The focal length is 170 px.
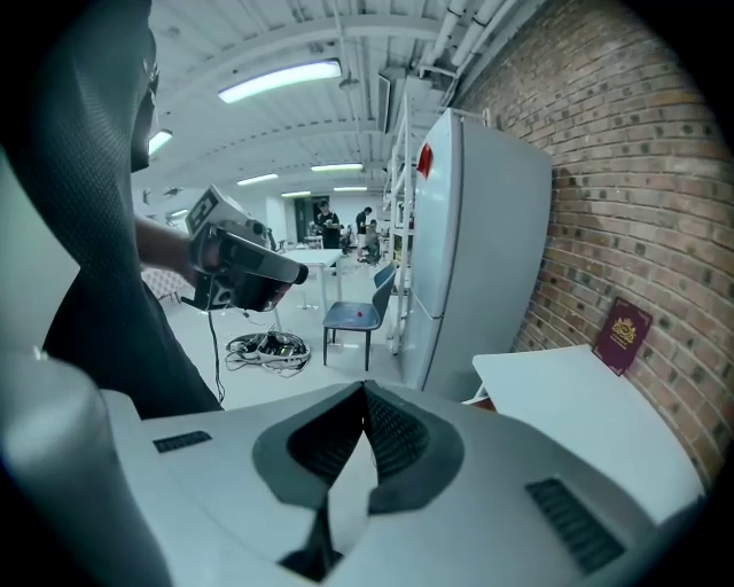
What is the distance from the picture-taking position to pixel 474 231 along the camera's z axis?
58.0cm

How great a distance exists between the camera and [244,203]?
166.85 inches

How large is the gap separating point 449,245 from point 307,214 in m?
4.837

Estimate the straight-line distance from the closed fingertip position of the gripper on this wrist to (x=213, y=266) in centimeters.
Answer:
21.3

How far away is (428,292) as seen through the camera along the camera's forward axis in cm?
78.3

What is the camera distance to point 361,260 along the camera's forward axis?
461.1 cm

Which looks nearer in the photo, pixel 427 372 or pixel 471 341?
pixel 471 341

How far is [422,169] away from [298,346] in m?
1.539

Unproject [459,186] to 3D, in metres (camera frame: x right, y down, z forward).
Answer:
(0.345, -0.399, 0.521)

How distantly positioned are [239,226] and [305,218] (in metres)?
5.066

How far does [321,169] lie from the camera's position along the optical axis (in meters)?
3.508

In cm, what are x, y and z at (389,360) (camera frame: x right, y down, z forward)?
(21.2, 54.3, 140.6)

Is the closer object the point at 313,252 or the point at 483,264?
the point at 483,264

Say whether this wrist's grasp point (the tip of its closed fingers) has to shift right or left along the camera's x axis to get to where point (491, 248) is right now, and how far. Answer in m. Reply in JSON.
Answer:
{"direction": "right", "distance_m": 0.524}

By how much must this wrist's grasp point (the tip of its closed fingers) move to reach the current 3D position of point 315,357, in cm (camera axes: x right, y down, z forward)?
(-40.5, 46.8, 130.5)

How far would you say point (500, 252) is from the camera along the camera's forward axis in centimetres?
60.5

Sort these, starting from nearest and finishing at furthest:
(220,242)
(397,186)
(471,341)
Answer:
(220,242) < (471,341) < (397,186)

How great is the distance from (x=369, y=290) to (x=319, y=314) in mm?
1025

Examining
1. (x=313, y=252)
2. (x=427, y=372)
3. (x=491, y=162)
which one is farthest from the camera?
(x=313, y=252)

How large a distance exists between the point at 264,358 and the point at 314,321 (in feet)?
2.501

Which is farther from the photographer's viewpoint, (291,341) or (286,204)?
(286,204)

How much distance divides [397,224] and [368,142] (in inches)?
107.14

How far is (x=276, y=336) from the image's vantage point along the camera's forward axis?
1.480 metres

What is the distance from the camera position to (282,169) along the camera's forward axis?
3.865m

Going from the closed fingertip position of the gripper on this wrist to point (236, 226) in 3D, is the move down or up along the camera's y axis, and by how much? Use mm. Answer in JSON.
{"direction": "up", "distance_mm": 148}

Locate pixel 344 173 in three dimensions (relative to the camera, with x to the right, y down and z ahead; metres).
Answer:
(-0.516, -3.247, 4.019)

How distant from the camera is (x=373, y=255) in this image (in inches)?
173.81
